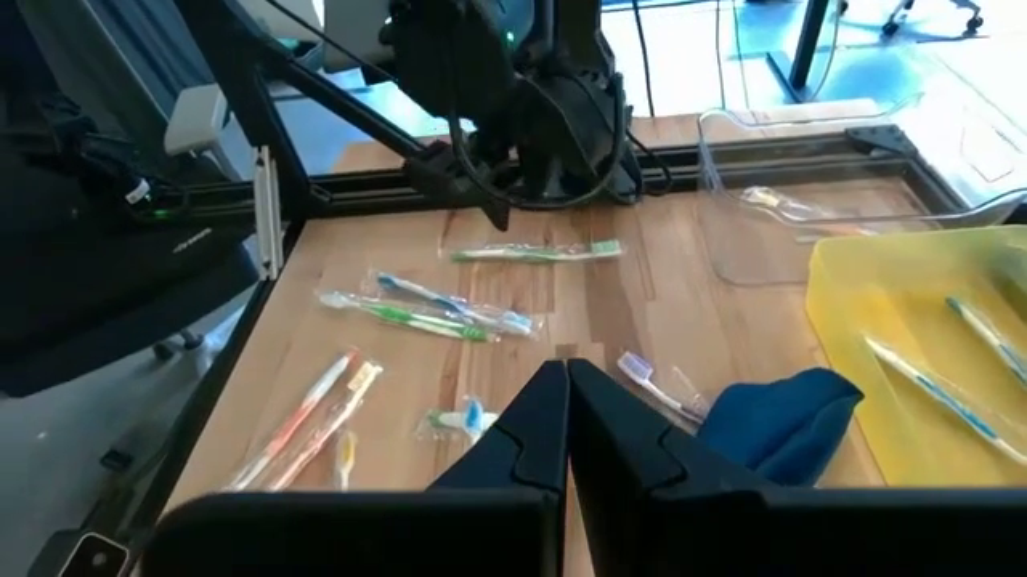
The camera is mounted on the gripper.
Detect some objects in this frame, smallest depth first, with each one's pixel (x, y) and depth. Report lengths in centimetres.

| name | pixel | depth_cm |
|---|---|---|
| dark blue cloth | [787, 430] | 35.5 |
| yellow toothbrush | [347, 443] | 42.8 |
| blue toothbrush | [881, 351] | 43.0 |
| yellow plastic tray | [893, 289] | 47.7 |
| green toothbrush | [389, 313] | 52.6 |
| clear plastic bin | [777, 188] | 60.5 |
| black office chair | [77, 297] | 100.1 |

